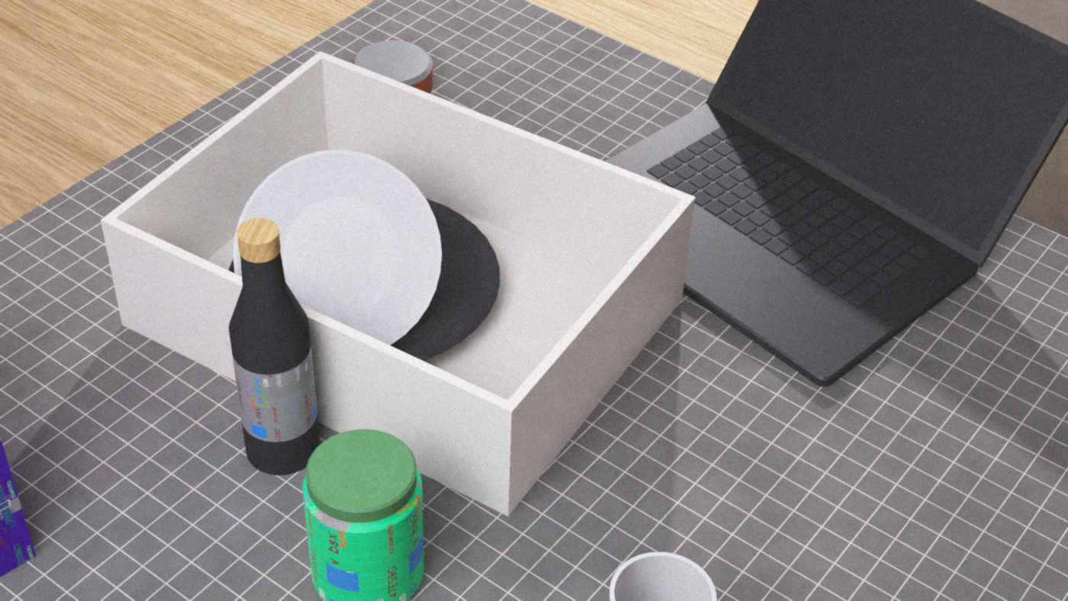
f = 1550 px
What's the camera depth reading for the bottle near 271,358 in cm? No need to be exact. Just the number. 116
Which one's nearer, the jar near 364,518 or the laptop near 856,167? jar
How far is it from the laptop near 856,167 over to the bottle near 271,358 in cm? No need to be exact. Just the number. 65
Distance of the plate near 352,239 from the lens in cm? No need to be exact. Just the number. 133
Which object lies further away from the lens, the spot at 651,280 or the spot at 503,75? spot at 503,75
